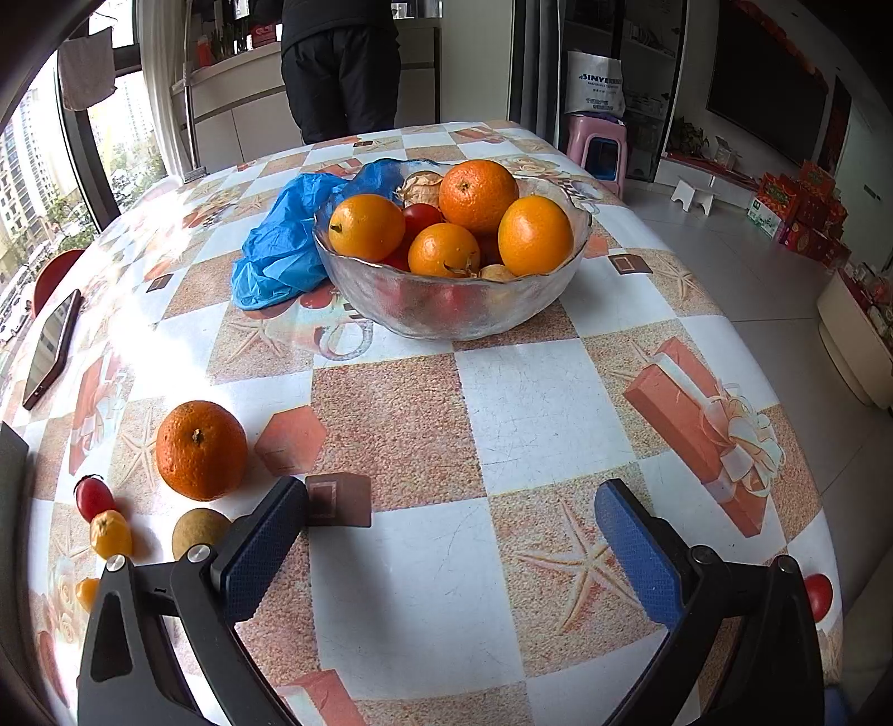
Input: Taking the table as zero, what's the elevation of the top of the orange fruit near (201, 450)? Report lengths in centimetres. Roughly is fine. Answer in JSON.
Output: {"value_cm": 3}
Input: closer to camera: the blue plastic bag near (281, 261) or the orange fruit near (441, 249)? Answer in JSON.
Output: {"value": "orange fruit"}
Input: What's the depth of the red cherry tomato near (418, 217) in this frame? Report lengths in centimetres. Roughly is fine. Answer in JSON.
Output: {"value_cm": 16}
